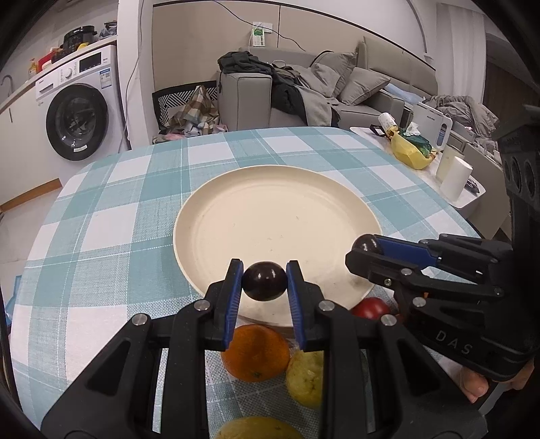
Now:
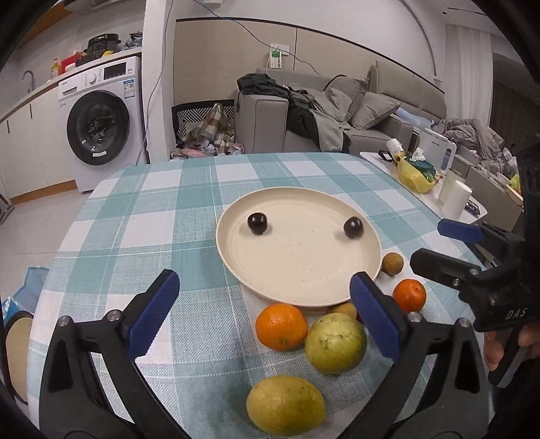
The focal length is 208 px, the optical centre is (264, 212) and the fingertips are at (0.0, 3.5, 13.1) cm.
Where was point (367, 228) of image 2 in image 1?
[363, 211]
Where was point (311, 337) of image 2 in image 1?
[293, 372]
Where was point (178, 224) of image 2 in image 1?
[140, 218]
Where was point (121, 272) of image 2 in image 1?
[80, 280]
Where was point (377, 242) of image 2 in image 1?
[377, 228]
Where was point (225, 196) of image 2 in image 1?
[195, 181]
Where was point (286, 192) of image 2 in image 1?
[263, 172]
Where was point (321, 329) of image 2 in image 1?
[306, 365]
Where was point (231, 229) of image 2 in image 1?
[195, 221]
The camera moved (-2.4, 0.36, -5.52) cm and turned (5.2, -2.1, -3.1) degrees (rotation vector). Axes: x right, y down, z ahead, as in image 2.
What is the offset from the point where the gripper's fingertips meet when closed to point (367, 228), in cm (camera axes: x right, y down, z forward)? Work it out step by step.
Same point in image 1: (363, 211)
Lens distortion: small
Without the rotation = (363, 211) rotated by (-5.2, 2.1, 3.1) degrees = (372, 236)
Disparity in y = 236 − 228 = 8 px, too small to triangulate
Depth ≈ 28.4 cm
Right of the camera ≈ 15.3 cm
Down from the camera ≈ 2.3 cm
From the fingertips = (right, down, depth) − fingertips = (15.3, 2.3, 28.4) − (0.0, 3.5, 13.1) = (15.3, -1.2, 15.3) cm
Is that point where the fingertips would close? no
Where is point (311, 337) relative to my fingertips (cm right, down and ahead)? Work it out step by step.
Same point in image 1: (293, 372)
Lens distortion: too large to triangulate
Depth ≈ 14.3 cm
Right of the camera ≈ 3.8 cm
Down from the camera ≈ 10.1 cm
From the fingertips = (right, down, depth) − fingertips = (3.8, 10.1, 14.3) − (0.0, 3.5, 13.1) = (3.8, 6.6, 1.2) cm
Is that point where the fingertips would close? no
